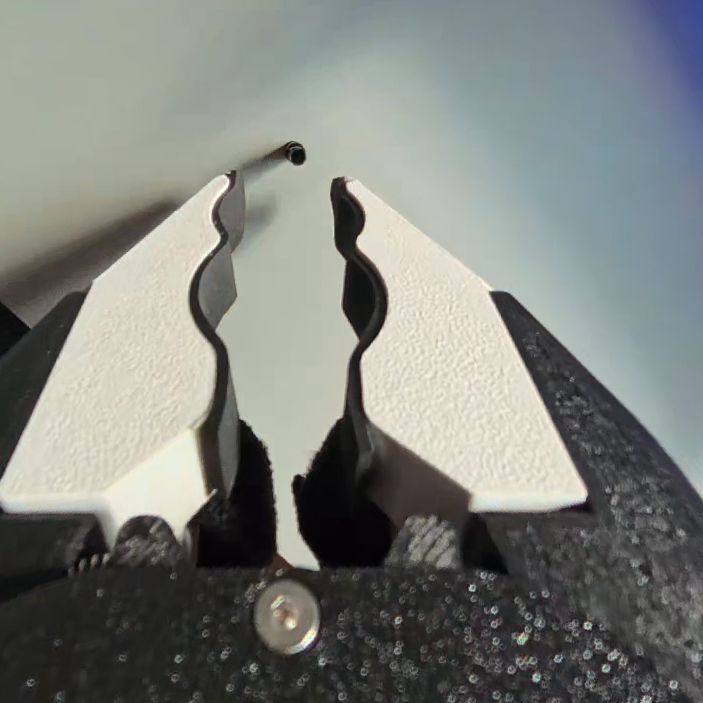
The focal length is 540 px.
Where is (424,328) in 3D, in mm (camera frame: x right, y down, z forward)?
(11, -5, 89)

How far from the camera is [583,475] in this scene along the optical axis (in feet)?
0.240

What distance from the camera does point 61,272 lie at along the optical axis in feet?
0.520

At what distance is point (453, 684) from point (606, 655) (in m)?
0.014

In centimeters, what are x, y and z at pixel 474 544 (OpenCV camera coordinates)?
(1.4, 2.1, 7.1)

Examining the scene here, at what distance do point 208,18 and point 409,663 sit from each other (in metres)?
0.147

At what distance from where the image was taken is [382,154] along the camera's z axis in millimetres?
157

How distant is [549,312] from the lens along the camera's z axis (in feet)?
0.628

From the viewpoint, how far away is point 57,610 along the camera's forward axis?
54mm

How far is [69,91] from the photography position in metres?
0.134

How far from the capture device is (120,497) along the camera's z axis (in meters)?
0.066

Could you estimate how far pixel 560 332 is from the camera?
0.641 ft

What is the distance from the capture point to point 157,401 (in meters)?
0.076

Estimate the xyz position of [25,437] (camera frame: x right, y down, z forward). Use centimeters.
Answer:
(-4.2, 1.0, 7.0)
